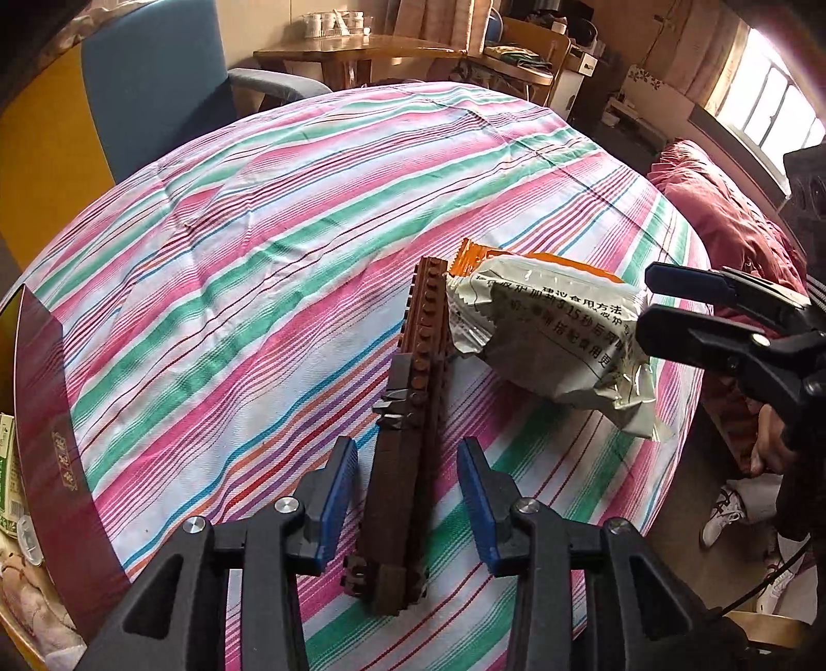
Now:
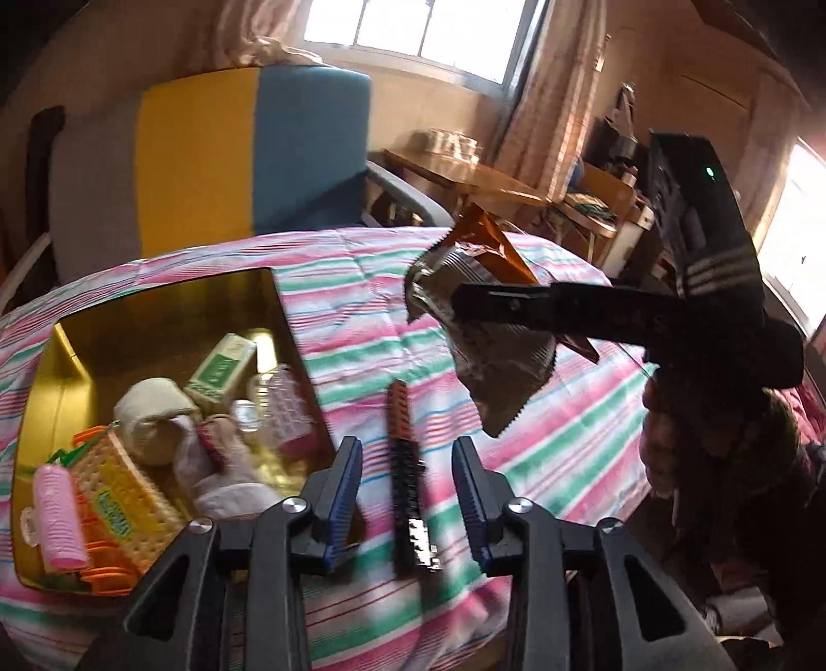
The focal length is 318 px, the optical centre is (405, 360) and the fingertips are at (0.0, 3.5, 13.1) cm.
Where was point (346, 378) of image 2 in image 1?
[122, 411]
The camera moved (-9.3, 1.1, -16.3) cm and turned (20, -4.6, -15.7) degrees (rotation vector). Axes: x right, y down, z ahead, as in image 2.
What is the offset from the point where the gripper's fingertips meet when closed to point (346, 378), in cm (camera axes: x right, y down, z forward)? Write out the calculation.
Same point in image 1: (122, 411)
Lens distortion: too large to triangulate
Depth by eye ≈ 28.3 cm
Right of the camera = (x - centre x) · depth / focal length = (346 - 405) · 28.3 / 318 = -5.3 cm
Down from the camera = (y - centre y) · depth / focal length = (378 - 360) · 28.3 / 318 = 1.6 cm
Offset = (right, down, depth) - fingertips = (-5.3, 1.6, 28.3) - (0.0, 3.5, 13.1) = (-5.3, -1.9, 15.2) cm
Between the fingers? no
